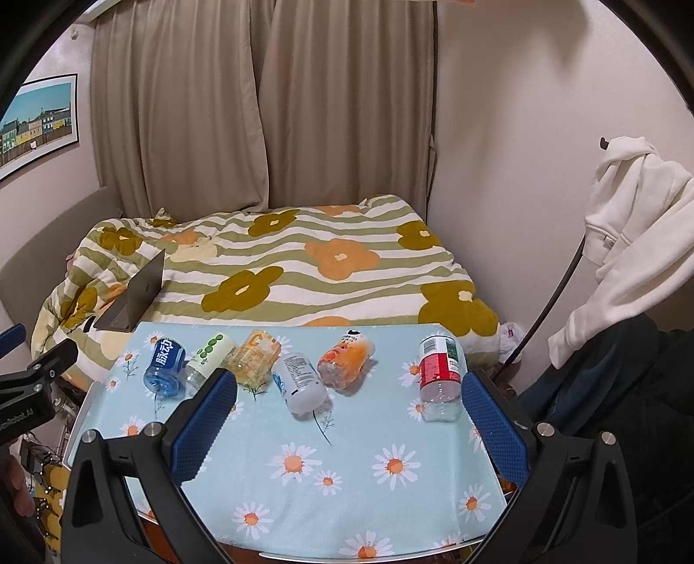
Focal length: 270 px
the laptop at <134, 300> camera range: 0.70 metres.
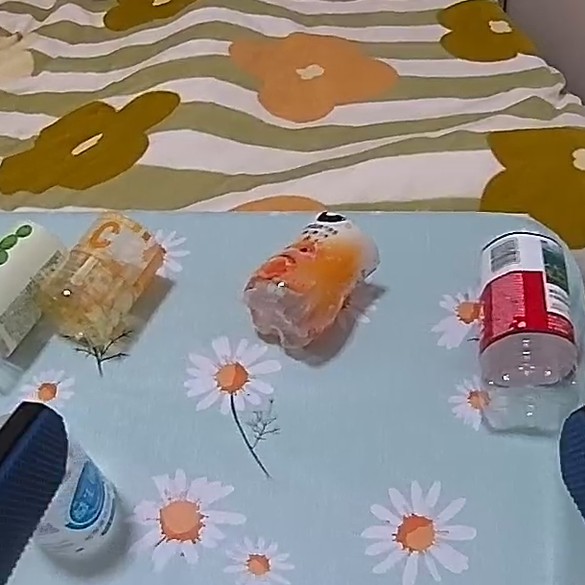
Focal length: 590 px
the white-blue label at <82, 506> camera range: 0.27 metres.
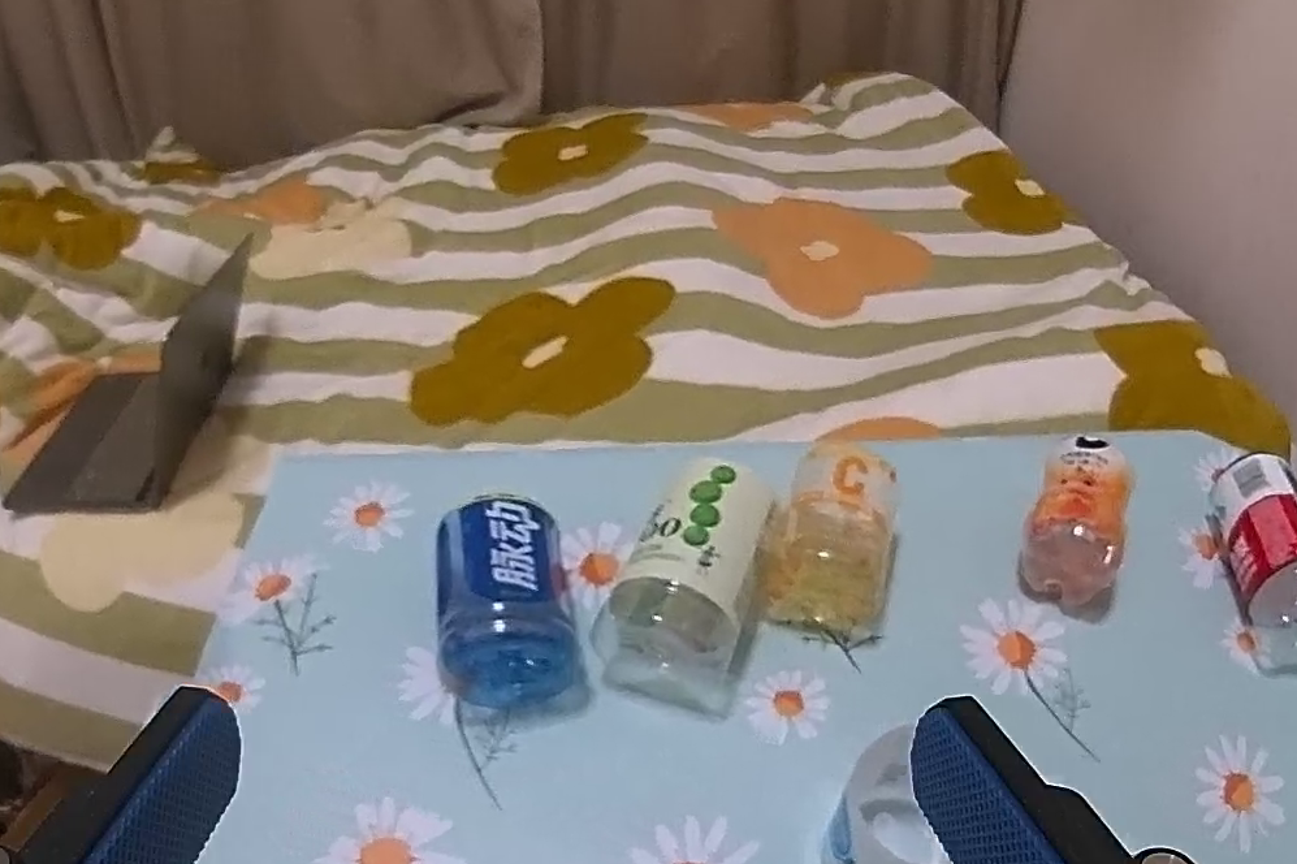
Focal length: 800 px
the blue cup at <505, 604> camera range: 0.35 metres.
